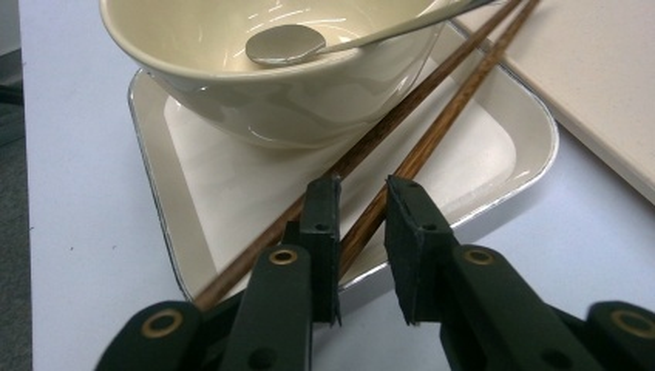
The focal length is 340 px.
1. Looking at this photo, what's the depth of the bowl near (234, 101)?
about 9.2 cm
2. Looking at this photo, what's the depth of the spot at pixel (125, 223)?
about 14.3 cm
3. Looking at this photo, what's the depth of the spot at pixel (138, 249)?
about 13.6 cm
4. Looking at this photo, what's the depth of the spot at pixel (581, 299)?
about 11.1 cm
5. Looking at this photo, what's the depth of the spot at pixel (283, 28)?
about 16.0 cm
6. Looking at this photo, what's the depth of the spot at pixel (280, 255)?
about 7.0 cm
